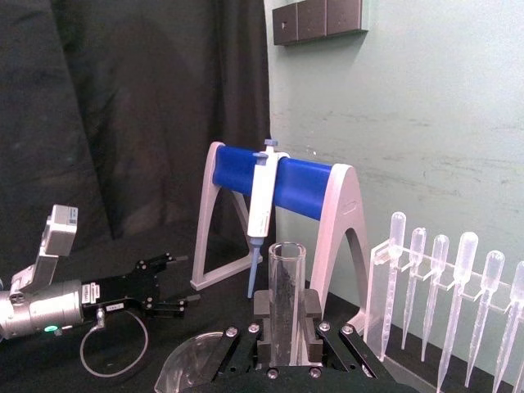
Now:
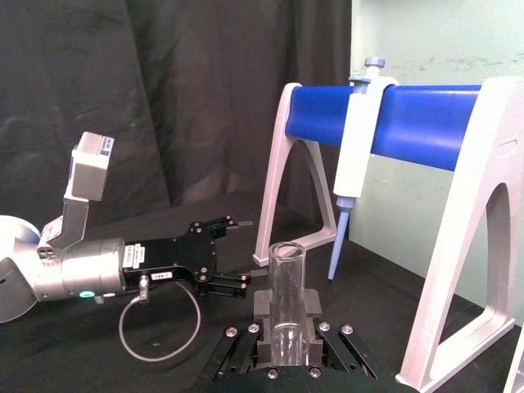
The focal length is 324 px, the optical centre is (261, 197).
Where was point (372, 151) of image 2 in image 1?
[273, 204]
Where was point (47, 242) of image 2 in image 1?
[19, 290]
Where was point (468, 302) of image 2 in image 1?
[352, 305]
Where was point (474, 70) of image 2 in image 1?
[359, 124]
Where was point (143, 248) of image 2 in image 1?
[98, 286]
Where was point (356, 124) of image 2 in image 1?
[260, 186]
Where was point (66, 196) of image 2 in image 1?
[41, 254]
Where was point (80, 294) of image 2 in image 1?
[45, 329]
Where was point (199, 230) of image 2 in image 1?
[144, 267]
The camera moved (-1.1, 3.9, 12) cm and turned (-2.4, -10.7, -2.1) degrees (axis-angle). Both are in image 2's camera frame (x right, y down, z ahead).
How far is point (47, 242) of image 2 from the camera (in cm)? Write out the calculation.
In image 1: (19, 290)
Lens distortion: small
Without the rotation = (19, 290) rotated by (2.4, 10.7, 2.1) degrees = (102, 259)
Shift in x = 102 - 47 = 55 px
Pixels from centre = 102 - 261 = -159 px
Depth = (focal length * move right - pixels from centre * move ahead) / shift = (324 * (-1.1) - (-159) * 12) / 55 = (-356.4 - (-1908)) / 55 = 1551.6 / 55 = 28.2 cm
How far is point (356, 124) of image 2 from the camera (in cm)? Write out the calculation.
In image 1: (260, 186)
Lens distortion: small
Without the rotation = (260, 186) rotated by (2.4, 10.7, 2.1) degrees = (322, 173)
Shift in y = 173 - 124 = 49 px
Pixels from centre = 173 - 197 = -24 px
Depth = (focal length * move down - pixels from centre * move ahead) / shift = (324 * 3.9 - (-24) * 12) / 49 = (1263.6 - (-288)) / 49 = 1551.6 / 49 = 31.7 cm
